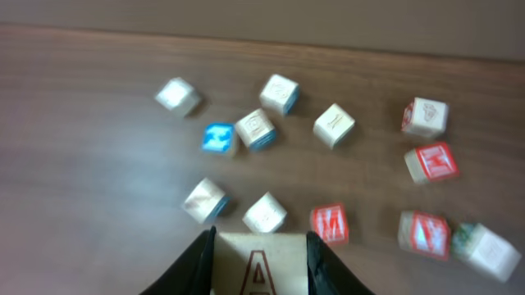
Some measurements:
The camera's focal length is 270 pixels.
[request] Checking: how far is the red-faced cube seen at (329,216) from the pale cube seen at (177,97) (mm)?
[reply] 217
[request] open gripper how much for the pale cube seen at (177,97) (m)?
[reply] 0.041
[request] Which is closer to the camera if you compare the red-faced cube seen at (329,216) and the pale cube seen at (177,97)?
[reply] red-faced cube
